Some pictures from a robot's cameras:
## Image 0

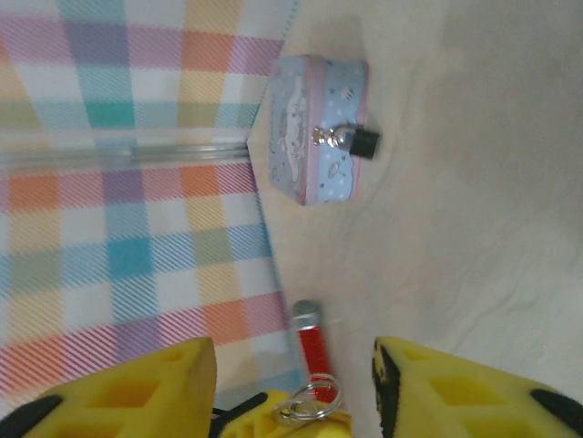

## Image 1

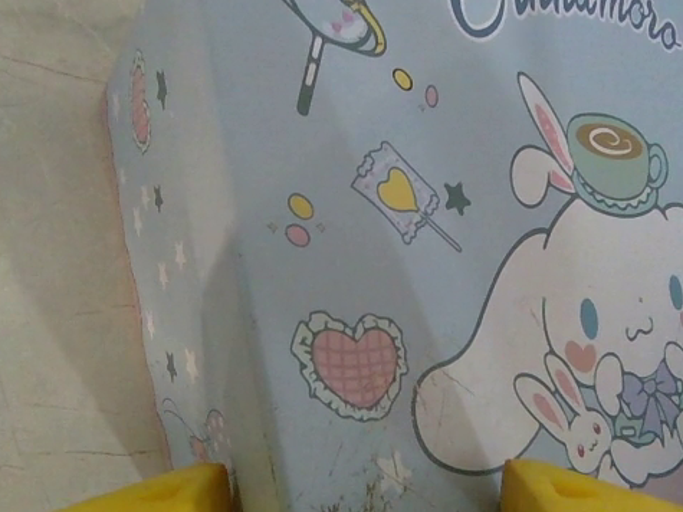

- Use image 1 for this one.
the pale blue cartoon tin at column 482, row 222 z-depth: 4 in
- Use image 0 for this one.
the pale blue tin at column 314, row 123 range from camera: 16 in
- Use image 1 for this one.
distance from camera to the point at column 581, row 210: 5 in
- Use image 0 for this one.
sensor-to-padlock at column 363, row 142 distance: 16 in
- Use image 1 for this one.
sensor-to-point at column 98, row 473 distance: 5 in
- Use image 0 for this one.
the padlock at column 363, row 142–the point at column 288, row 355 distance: 22 in
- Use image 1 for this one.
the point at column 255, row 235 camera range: 3 in
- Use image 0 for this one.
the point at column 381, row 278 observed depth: 17 in
